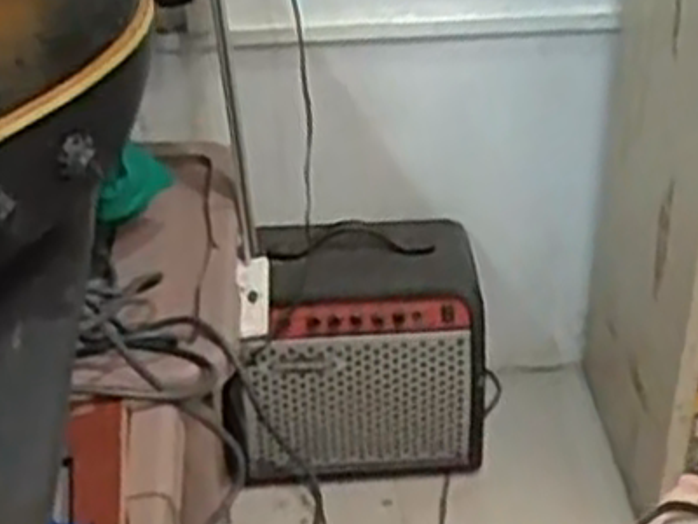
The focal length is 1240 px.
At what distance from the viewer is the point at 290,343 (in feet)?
4.699

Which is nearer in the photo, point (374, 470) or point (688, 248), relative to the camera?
point (688, 248)

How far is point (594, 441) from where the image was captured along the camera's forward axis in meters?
1.559

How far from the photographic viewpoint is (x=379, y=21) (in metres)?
1.381

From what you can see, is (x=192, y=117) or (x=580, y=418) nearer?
(x=192, y=117)

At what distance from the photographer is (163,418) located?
106.2 cm

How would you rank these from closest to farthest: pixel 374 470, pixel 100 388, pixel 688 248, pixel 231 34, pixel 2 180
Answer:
pixel 2 180, pixel 100 388, pixel 688 248, pixel 231 34, pixel 374 470

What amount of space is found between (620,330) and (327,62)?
19.26 inches

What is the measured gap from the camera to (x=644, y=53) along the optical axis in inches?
51.86

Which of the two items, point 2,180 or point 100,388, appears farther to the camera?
point 100,388

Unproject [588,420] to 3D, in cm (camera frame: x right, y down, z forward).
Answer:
(31.4, 20.7, 161.2)

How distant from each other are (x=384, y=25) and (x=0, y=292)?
88.1 cm

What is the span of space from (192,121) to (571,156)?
486 millimetres

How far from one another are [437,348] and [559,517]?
0.833 ft

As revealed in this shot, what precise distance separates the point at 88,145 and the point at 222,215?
800mm

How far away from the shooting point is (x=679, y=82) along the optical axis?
124.9 cm

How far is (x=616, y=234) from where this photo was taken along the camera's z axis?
1485 millimetres

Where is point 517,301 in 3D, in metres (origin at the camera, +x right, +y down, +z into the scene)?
(0.224, 0.052, 1.641)

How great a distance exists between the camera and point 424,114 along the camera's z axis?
1.479 metres

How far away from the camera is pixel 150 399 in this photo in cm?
107.9

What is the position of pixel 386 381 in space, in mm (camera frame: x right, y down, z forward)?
(45, 143, 1491)

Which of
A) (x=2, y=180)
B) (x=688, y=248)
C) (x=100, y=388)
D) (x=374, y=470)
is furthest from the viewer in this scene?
(x=374, y=470)

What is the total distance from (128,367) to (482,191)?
605 mm
